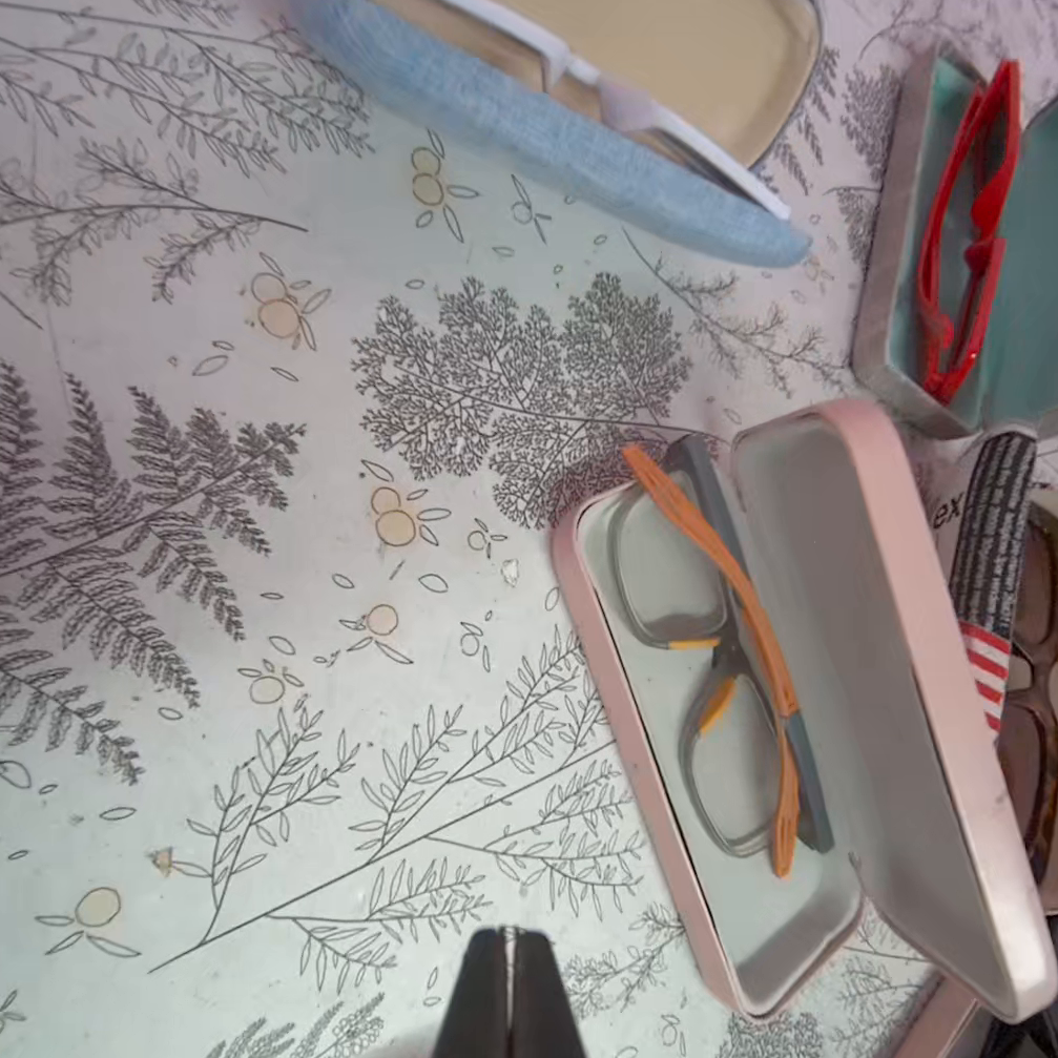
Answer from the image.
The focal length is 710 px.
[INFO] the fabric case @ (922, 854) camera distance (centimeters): 20.1
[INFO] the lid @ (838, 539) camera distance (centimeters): 18.8
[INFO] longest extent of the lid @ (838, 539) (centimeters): 16.4
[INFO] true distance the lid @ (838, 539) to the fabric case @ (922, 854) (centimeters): 9.0
